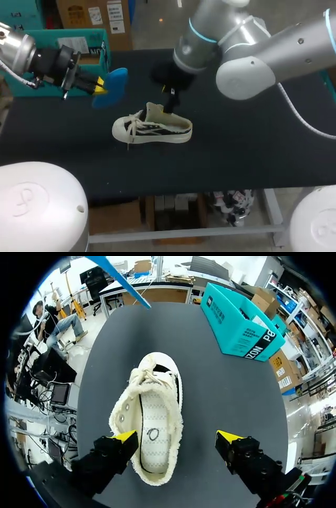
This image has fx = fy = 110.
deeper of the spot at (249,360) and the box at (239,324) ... The spot at (249,360).
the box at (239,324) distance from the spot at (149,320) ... 11.8 inches.
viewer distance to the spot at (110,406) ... 8.5 inches.
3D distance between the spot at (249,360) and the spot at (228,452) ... 15.0 inches.
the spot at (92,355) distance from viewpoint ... 10.3 inches.
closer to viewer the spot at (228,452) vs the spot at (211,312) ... The spot at (228,452).
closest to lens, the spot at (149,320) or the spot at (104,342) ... The spot at (104,342).
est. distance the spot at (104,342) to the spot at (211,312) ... 15.7 inches.
